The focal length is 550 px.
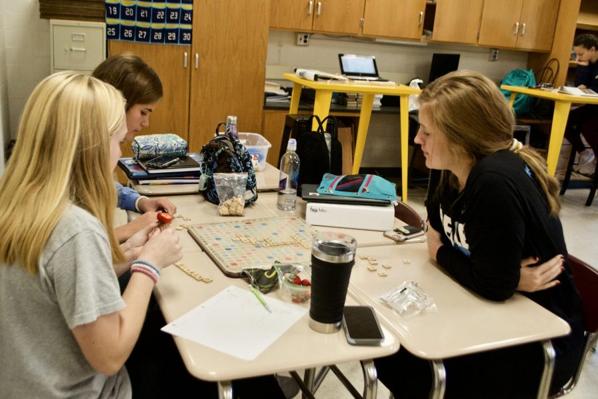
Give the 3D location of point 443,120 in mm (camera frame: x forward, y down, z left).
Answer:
(1570, -227, -416)

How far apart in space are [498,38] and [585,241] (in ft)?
7.39

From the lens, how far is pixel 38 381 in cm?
103

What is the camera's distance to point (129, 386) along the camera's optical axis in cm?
119

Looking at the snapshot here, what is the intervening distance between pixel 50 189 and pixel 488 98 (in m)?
1.14

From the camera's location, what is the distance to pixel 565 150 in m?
5.68

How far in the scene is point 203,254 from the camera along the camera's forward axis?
61.7 inches

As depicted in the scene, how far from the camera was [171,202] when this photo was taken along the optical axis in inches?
79.3

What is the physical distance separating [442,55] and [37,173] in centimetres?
477

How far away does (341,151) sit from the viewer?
8.07 ft

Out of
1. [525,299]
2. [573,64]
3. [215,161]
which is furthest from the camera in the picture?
[573,64]

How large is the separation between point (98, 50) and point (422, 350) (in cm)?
335

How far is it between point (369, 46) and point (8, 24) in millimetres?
3087

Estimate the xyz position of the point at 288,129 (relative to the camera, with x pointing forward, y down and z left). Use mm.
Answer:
(3266, -420, 66)

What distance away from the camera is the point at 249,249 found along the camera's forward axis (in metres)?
1.60

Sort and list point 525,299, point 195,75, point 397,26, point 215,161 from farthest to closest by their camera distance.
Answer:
point 397,26 > point 195,75 > point 215,161 > point 525,299

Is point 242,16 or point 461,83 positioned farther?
point 242,16

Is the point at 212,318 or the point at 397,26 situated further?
the point at 397,26

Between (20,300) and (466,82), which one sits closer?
(20,300)

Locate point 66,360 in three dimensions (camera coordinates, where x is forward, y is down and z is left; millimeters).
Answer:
(1048, 308, 447)

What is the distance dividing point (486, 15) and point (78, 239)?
200 inches

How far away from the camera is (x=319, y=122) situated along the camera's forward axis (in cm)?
241

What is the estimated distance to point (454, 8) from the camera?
5031mm
